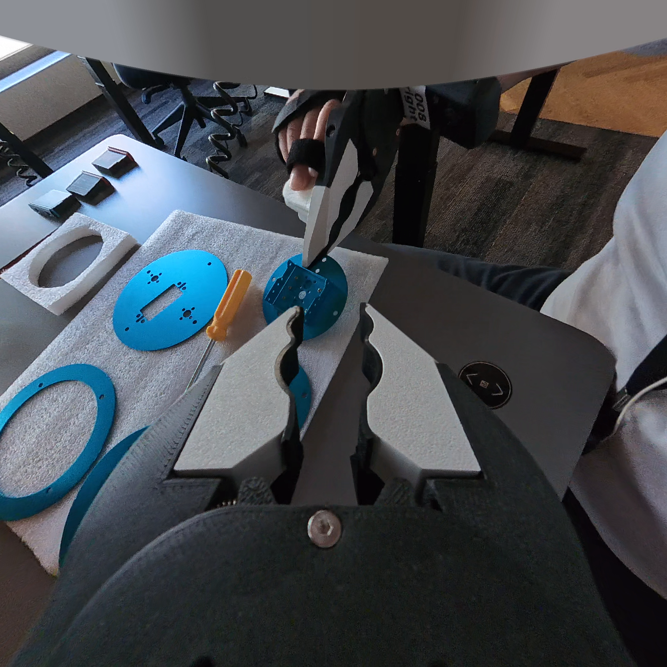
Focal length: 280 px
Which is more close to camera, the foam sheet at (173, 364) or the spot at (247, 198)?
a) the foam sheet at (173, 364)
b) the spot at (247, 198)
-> a
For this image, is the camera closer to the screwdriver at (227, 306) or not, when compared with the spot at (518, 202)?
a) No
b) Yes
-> b
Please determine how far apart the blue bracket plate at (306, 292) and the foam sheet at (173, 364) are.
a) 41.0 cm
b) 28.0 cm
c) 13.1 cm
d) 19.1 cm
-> c
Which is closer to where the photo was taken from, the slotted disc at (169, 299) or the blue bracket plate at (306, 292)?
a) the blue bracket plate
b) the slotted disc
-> a
